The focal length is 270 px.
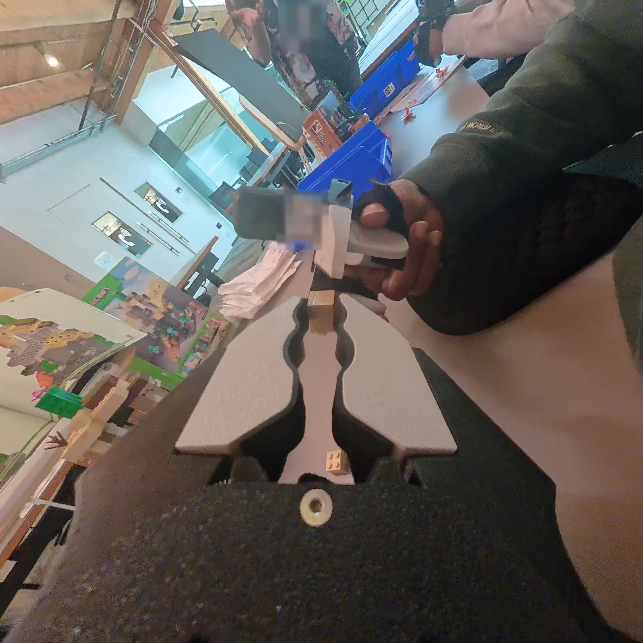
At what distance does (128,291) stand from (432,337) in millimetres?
597

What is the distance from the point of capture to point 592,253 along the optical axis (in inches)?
7.99

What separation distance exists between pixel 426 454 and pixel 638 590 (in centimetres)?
14.8

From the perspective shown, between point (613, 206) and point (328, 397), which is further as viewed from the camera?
point (328, 397)

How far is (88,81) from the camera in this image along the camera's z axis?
424.0cm

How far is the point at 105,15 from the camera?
340.3 centimetres

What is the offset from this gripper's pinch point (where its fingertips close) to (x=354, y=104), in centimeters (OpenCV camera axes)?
(13.9, -89.7, 98.3)

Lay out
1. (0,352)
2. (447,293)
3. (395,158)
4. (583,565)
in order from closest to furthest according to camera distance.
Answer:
1. (583,565)
2. (447,293)
3. (0,352)
4. (395,158)

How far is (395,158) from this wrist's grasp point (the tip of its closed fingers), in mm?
661

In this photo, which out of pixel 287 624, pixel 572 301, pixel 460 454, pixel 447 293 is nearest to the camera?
pixel 287 624

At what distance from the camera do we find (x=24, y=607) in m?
1.98

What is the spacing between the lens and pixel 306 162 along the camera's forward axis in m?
1.02

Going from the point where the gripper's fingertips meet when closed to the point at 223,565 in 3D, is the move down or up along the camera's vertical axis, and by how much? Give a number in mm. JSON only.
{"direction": "down", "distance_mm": 47}

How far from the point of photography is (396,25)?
250.3cm

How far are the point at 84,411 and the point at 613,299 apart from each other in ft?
1.47

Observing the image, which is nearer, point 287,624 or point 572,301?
point 287,624

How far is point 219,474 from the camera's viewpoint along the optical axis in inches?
2.34

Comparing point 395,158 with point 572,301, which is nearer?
point 572,301

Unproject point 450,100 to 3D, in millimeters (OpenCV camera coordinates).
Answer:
(309, -529, 647)

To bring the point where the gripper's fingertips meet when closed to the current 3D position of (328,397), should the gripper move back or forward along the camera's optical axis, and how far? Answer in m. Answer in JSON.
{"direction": "forward", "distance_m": 0.163}

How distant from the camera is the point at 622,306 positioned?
17.5 cm

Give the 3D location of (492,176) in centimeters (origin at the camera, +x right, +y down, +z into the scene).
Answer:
(15.8, -13.4, 25.0)

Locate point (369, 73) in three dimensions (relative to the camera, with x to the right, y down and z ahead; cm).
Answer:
(35.7, -182.8, 198.9)

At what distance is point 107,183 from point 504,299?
634.6 centimetres

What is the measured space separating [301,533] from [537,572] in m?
0.04

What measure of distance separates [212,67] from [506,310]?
3.613ft

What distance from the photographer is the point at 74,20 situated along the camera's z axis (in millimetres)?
3059
